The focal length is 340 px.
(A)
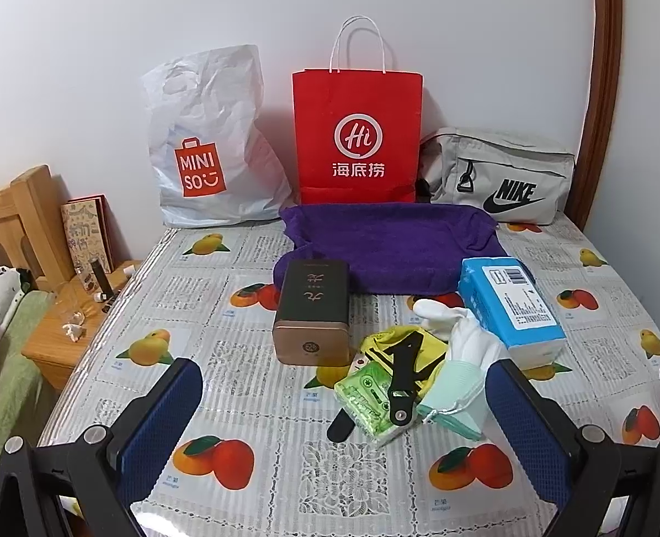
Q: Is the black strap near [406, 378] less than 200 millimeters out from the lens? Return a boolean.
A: false
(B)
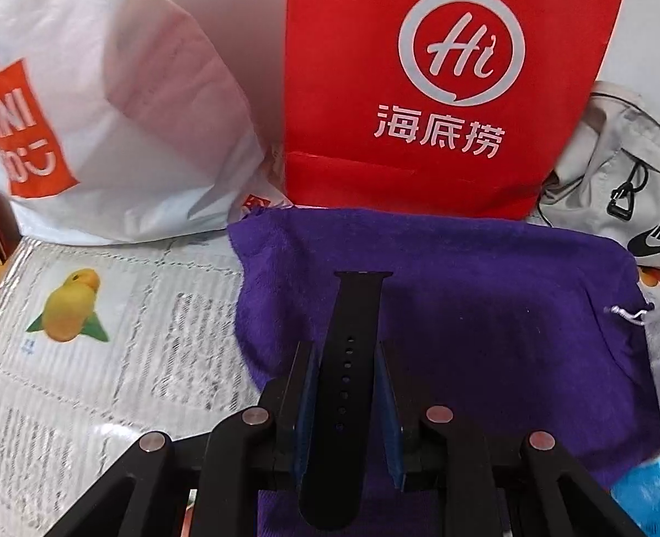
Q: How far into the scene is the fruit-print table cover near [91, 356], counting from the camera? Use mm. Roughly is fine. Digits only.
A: 183
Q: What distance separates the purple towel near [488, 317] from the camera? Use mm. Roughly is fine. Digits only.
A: 229
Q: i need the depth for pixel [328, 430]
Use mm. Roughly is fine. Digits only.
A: 97
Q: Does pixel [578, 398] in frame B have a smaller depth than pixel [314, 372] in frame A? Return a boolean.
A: true
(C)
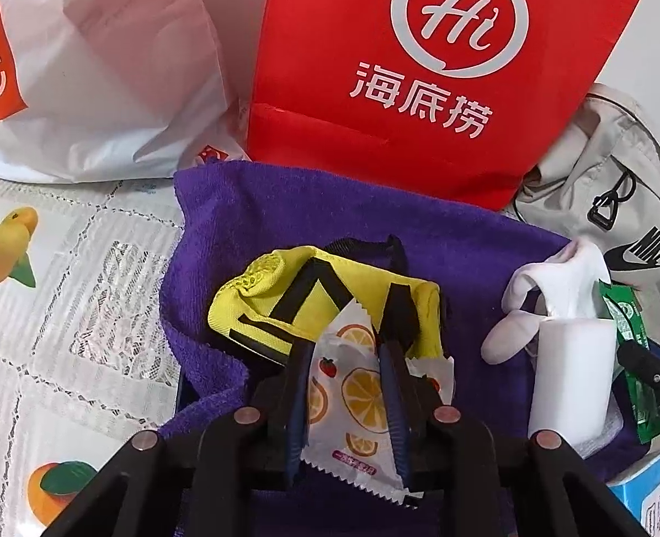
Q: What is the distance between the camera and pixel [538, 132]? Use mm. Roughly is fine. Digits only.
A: 202
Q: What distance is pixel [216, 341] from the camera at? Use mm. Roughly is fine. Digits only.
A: 137
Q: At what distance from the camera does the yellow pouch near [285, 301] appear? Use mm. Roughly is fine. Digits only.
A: 153
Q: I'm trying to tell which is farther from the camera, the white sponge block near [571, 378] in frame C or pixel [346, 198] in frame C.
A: pixel [346, 198] in frame C
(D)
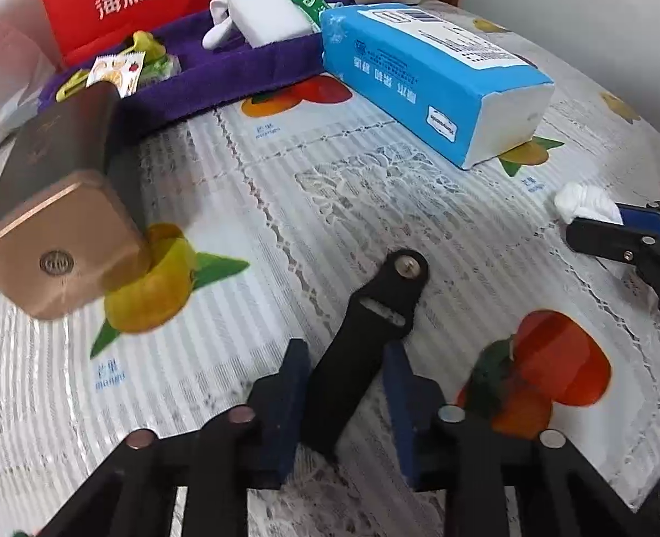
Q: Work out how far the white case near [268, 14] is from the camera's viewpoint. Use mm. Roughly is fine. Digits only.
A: 236
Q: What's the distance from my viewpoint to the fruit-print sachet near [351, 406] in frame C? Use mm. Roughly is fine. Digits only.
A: 116
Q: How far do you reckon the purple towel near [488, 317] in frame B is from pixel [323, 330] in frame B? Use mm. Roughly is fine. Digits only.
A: 122
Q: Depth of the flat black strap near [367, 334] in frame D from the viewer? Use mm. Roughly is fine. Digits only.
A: 128
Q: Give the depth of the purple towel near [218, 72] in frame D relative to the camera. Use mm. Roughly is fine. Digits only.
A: 203
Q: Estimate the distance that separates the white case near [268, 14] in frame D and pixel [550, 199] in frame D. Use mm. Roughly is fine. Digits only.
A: 272
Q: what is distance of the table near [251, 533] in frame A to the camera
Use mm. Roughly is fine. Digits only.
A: 221
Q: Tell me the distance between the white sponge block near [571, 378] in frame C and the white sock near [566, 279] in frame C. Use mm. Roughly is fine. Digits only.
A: 62
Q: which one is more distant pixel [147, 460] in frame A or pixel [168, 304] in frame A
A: pixel [168, 304] in frame A
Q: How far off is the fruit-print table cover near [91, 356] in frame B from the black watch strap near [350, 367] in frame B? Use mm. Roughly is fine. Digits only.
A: 184
